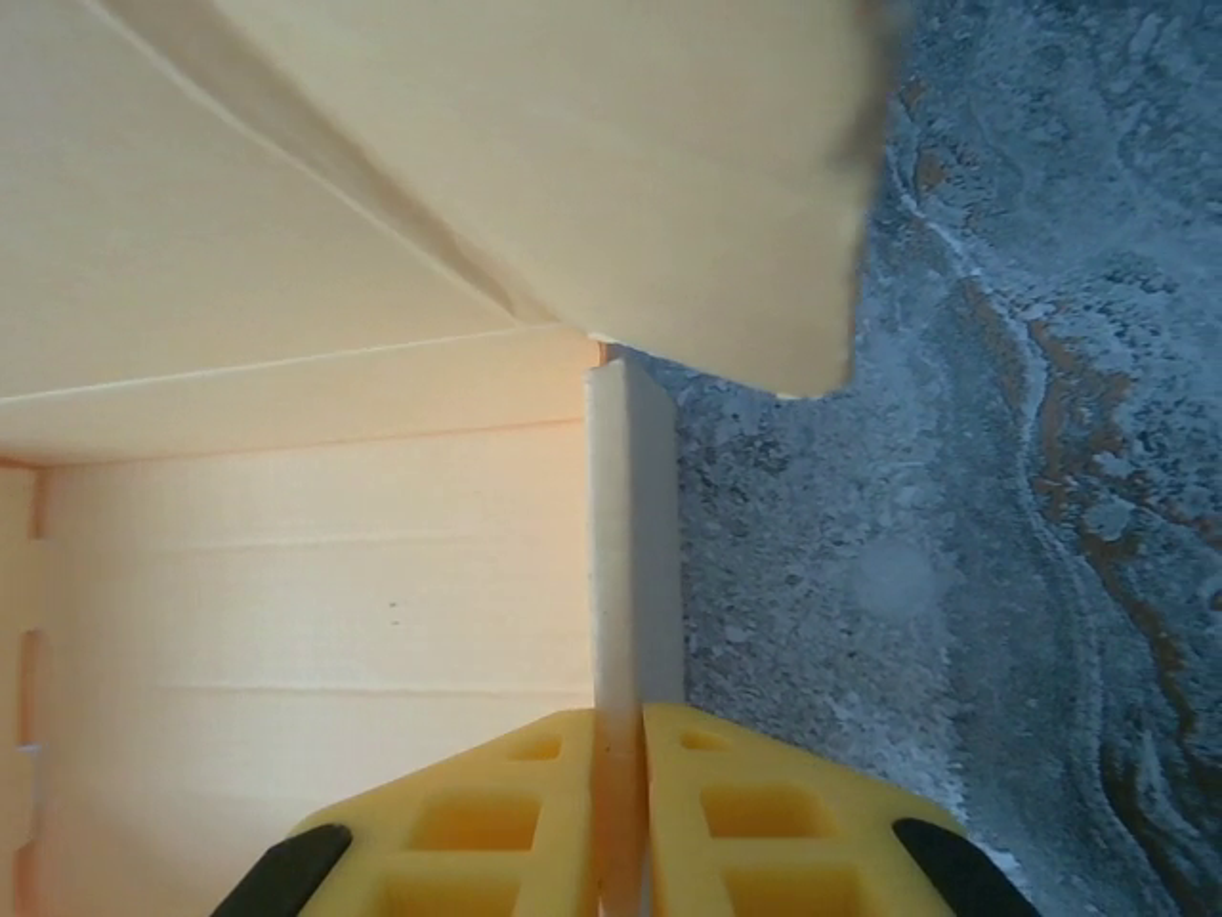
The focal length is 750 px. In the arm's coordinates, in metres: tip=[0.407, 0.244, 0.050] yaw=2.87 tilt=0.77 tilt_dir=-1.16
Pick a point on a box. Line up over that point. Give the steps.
Box: at (340, 520)
Where the gripper would land: (731, 696)
Offset right in the image ≈ -0.066 m
Offset up in the image ≈ 0.031 m
Image right, in the arm's axes = (cos(yaw), sin(yaw)) = (cos(2.87), sin(2.87)) = (-0.963, 0.268)
Image up, in the arm's axes = (-sin(yaw), cos(yaw)) = (-0.268, -0.963)
Move = offset right × image right + offset up × image up = -0.066 × (-0.963, 0.268) + 0.031 × (-0.268, -0.963) = (0.055, -0.048) m
New position = tip + move = (0.407, 0.244) + (0.055, -0.048) = (0.462, 0.196) m
Distance to move = √(0.055² + (-0.048)²) = 0.073 m
Lined up to begin with (within 0.02 m)? 0.073 ≥ 0.02, so no
